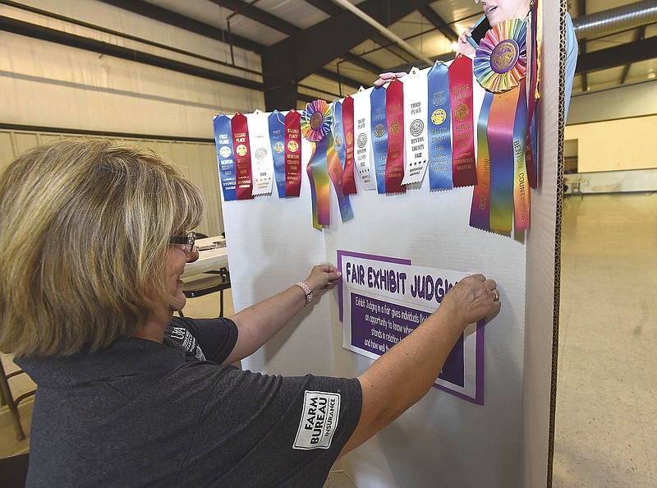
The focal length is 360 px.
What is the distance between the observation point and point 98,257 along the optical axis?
0.49m

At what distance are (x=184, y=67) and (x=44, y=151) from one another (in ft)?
17.8

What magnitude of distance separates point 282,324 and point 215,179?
19.1 ft

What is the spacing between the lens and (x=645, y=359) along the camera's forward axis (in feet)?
6.61

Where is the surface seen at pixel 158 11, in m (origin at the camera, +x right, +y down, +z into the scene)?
(-2.29, -3.13, 4.80)

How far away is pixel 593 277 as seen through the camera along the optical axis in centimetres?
338

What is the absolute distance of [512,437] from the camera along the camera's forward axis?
85 centimetres

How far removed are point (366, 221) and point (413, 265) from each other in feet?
0.63

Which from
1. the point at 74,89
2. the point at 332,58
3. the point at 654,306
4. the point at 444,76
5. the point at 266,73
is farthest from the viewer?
the point at 266,73

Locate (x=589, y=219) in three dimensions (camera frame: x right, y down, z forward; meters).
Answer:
(4.94, -0.46, 6.73)

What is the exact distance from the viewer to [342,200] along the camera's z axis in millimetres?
1086

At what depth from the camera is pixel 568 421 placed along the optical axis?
165 centimetres

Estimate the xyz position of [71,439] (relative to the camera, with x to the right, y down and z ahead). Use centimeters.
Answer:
(-33, 25, 46)

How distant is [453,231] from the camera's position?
851 millimetres

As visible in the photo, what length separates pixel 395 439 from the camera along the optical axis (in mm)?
1160

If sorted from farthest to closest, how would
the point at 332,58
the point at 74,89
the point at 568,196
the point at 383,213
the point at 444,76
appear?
the point at 568,196, the point at 332,58, the point at 74,89, the point at 383,213, the point at 444,76

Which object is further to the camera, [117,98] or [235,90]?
[235,90]

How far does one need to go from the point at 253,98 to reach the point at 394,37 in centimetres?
287

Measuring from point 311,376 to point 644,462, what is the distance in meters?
1.64

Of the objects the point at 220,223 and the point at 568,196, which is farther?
the point at 568,196

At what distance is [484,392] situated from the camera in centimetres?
88

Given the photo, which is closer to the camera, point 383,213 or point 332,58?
point 383,213

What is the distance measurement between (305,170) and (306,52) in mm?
5477
